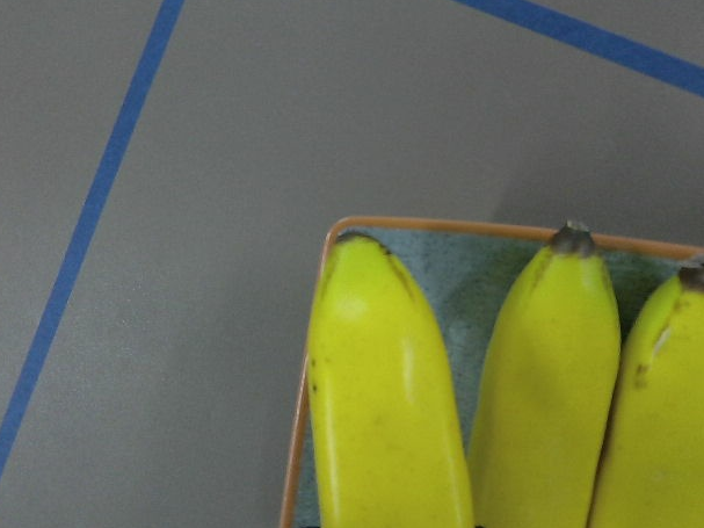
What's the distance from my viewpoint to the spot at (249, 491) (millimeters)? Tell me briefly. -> About 253 millimeters from the camera.
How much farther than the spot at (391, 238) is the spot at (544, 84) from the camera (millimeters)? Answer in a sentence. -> My estimate is 45 millimeters.
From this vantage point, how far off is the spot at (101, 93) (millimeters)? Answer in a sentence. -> It's 257 millimeters away.
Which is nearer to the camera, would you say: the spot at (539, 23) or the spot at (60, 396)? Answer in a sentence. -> The nearer one is the spot at (539, 23).
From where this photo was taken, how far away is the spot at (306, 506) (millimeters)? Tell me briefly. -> Somewhere near 189 millimeters.
